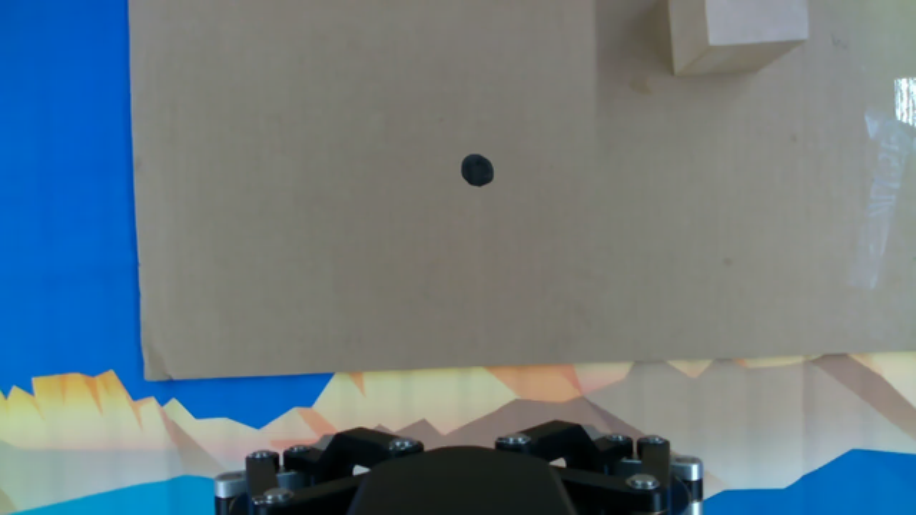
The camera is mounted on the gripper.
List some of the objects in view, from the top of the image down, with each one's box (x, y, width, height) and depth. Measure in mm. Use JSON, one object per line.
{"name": "light wooden block", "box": [663, 0, 146, 76], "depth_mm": 374}
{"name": "black round disc", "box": [461, 154, 33, 33], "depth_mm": 432}

